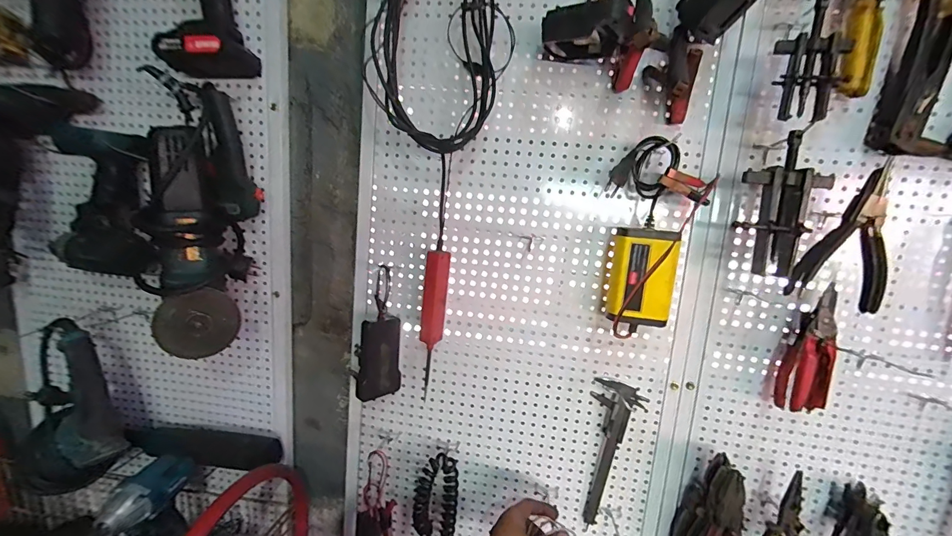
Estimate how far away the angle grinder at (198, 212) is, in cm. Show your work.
Edge pixels: (205, 81), (194, 360)
True size across the line of sight ≈ 37.2 cm
Apparent size = √((205 - 194)² + (360 - 81)²) = 279 px
Focal length ≈ 410 px
Depth = focal length × true size / apparent size = 410 × 37.2 / 279 = 54.7 cm
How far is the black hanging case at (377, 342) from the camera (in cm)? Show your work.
Edge pixels: (380, 265), (380, 397)
True size across the line of sight ≈ 19.4 cm
Apparent size = 397 - 265 = 132 px
Depth = focal length × true size / apparent size = 410 × 19.4 / 132 = 60.3 cm
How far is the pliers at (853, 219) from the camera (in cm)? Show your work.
Edge pixels: (893, 158), (858, 305)
True size across the line of sight ≈ 17.4 cm
Apparent size = √((893 - 858)² + (305 - 158)²) = 151 px
Depth = focal length × true size / apparent size = 410 × 17.4 / 151 = 47.2 cm
